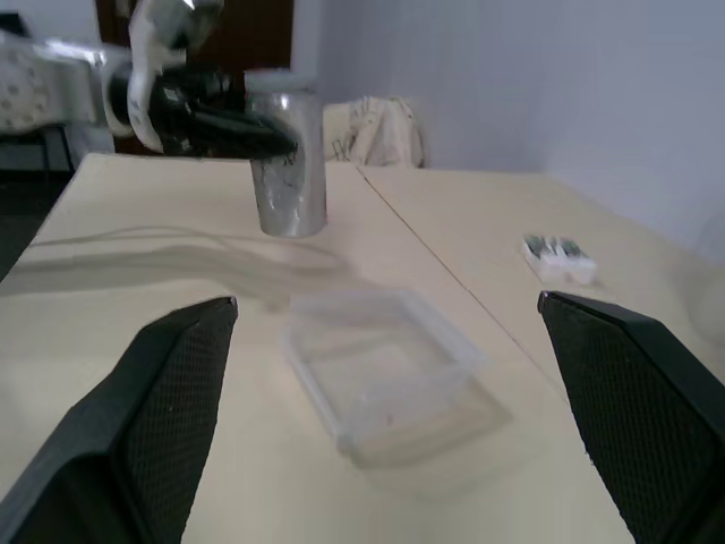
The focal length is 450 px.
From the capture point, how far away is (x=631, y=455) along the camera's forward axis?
7.0 centimetres

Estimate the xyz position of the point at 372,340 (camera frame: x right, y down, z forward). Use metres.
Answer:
(0.011, 0.052, 0.335)

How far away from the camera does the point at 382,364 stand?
12.44 inches

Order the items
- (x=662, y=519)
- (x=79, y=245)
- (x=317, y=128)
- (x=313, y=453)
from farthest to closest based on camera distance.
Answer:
(x=79, y=245) > (x=317, y=128) > (x=313, y=453) > (x=662, y=519)

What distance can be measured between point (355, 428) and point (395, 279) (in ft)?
0.618

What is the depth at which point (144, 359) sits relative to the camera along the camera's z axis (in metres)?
0.066

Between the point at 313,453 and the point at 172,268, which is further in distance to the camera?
the point at 172,268

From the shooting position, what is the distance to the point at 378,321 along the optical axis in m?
0.358

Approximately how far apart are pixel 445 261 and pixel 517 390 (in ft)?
0.625

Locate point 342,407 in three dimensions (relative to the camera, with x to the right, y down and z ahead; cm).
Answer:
(-0.9, 8.5, 27.8)

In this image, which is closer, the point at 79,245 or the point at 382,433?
the point at 382,433

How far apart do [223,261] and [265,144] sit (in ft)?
0.497

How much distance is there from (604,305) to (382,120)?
4.036 feet

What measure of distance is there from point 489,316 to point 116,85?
13.44 inches

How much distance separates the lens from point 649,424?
0.216ft

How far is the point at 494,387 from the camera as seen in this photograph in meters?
0.312

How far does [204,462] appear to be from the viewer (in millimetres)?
77

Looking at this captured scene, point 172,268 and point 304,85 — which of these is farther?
point 172,268

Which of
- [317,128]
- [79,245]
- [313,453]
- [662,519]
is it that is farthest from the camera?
[79,245]

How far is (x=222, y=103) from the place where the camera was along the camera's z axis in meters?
0.315

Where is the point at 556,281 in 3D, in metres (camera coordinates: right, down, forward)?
(0.208, 0.011, 0.464)

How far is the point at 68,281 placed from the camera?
35.7 centimetres

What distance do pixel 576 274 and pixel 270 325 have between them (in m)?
0.321
